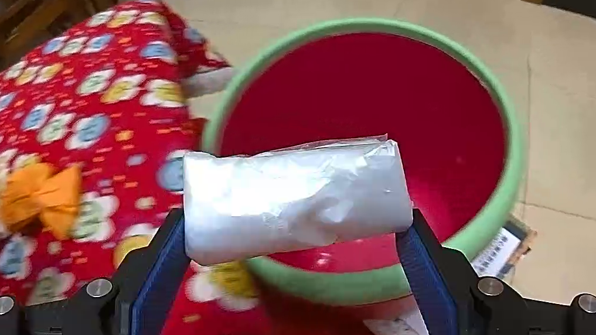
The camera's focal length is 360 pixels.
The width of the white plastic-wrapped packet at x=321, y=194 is 3.0 centimeters.
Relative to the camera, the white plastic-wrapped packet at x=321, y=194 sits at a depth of 9.7 centimeters.
